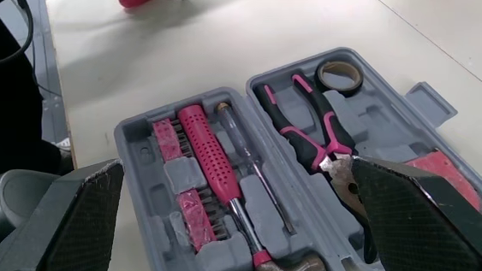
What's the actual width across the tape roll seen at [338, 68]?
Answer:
roughly 43mm
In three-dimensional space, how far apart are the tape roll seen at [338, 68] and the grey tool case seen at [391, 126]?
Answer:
roughly 80mm
